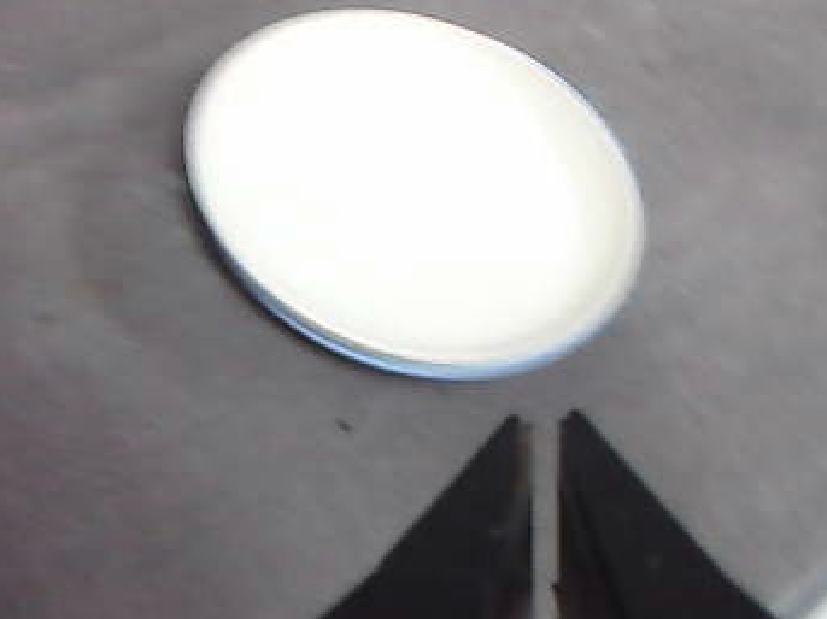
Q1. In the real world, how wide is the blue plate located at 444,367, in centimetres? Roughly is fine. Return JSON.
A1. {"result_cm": 21}

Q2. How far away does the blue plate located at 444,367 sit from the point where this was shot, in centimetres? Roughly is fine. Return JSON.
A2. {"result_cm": 45}

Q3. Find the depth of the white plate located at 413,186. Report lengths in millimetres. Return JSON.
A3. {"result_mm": 518}

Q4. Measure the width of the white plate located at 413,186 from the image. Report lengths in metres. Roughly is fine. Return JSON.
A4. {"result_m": 0.21}

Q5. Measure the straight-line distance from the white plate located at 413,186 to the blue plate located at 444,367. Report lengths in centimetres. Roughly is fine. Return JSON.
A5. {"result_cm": 10}

